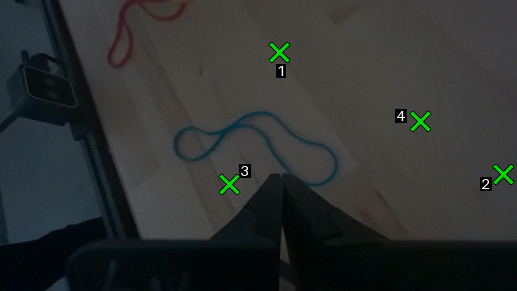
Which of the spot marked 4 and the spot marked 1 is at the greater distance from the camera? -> the spot marked 1
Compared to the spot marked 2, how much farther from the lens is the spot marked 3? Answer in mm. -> roughly 60 mm
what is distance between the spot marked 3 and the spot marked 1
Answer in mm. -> roughly 113 mm
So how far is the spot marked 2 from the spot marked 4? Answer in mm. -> roughly 51 mm
